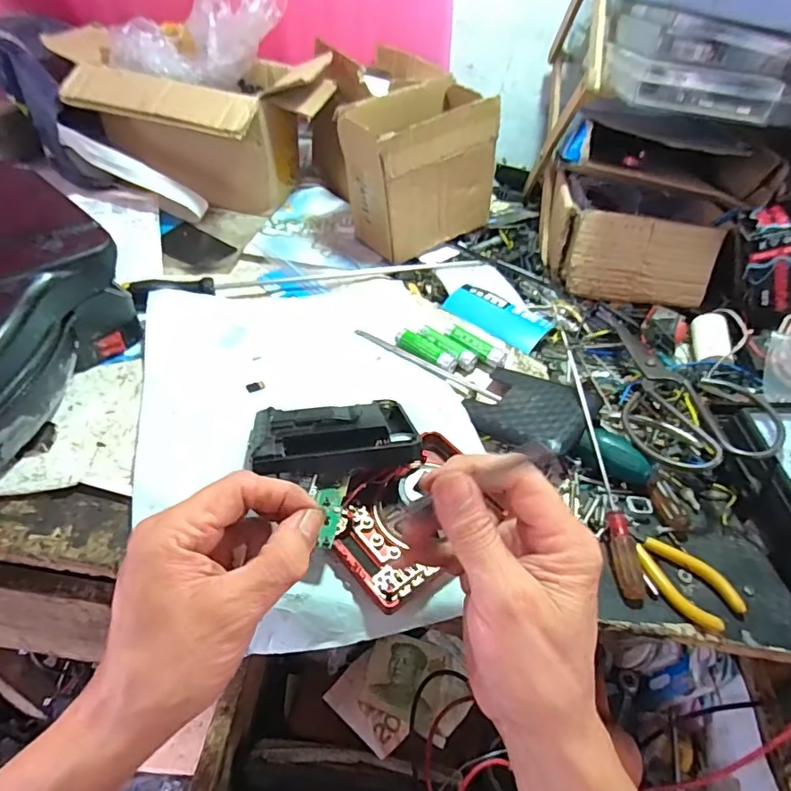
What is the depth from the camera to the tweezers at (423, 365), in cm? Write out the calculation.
Opposite edges: (355, 331), (497, 401)
Actual span across the view ≈ 14.9 cm
Apparent span = sqrt((497 - 355)^2 + (401 - 331)^2) = 158 px
Focal length ≈ 520 px
Distance = focal length * actual span / apparent span = 520 * 14.9 / 158 = 49.0 cm
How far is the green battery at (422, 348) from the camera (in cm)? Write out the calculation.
Opposite edges: (397, 335), (456, 365)
Actual span across the view ≈ 6.3 cm
Apparent span = sqrt((456 - 397)^2 + (365 - 335)^2) = 66 px
Distance = focal length * actual span / apparent span = 520 * 6.3 / 66 = 49.6 cm
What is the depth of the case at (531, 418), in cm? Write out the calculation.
Opposite edges: (466, 400), (584, 432)
Actual span across the view ≈ 10.2 cm
Apparent span = sqrt((584 - 466)^2 + (432 - 400)^2) = 122 px
Distance = focal length * actual span / apparent span = 520 * 10.2 / 122 = 43.5 cm
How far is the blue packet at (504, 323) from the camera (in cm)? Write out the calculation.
Opposite edges: (451, 292), (542, 339)
Actual span across the view ≈ 10.5 cm
Apparent span = sqrt((542 - 451)^2 + (339 - 292)^2) = 102 px
Distance = focal length * actual span / apparent span = 520 * 10.5 / 102 = 53.5 cm
